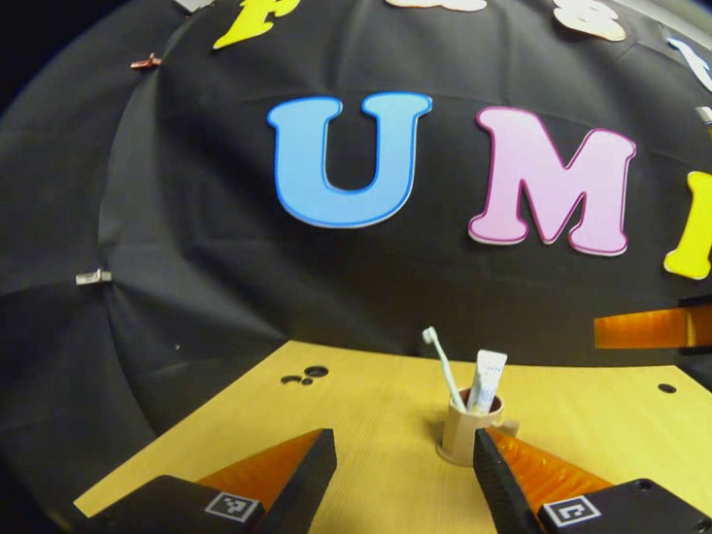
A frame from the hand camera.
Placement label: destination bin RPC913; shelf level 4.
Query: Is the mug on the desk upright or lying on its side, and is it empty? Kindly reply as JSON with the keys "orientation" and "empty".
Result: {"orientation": "upright", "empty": false}
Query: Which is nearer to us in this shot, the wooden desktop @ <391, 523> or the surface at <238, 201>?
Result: Depth-wise, of the wooden desktop @ <391, 523> and the surface at <238, 201>, the nearer is the wooden desktop @ <391, 523>.
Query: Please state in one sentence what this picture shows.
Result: The picture shows a gripper's view of a light wooden desk on which a tan cup holds a toothbrush and a tube, with large colorful letters on a black backdrop behind it.
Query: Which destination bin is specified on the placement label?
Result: Bin RPC913
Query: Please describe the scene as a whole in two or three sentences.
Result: A light wooden desk stands in front of a black sheet decorated with large letters, including a blue U and a pink M. A tan mug on the desk contains a toothbrush and a white tube. Black and orange gripper fingers bearing square black-and-white markers extend into the lower part of the view.
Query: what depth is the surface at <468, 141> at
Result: The camera is separated from the surface at <468, 141> by 51.0 centimeters.
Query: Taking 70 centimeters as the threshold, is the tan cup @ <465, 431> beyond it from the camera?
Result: no
